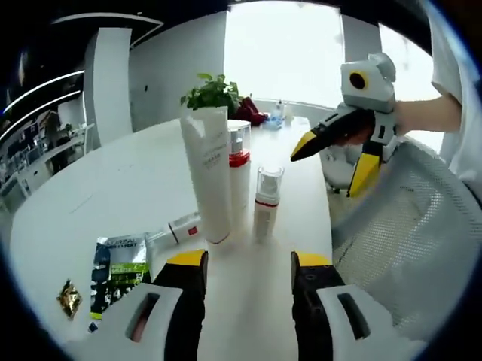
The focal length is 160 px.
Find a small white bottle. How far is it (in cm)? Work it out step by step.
Pixel: (266, 201)
Endpoints: (255, 203), (277, 205)
Apparent span = √((277 - 255)² + (205 - 203)²) = 22 px
Actual span ≈ 2.6 cm
Depth = focal length × actual span / apparent span = 160 × 2.6 / 22 = 18.9 cm
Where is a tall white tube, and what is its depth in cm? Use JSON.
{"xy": [205, 124], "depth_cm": 12.4}
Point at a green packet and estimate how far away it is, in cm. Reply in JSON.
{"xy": [121, 267], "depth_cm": 15.7}
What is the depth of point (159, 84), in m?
2.331
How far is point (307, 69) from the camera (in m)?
1.719
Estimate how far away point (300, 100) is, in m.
1.998
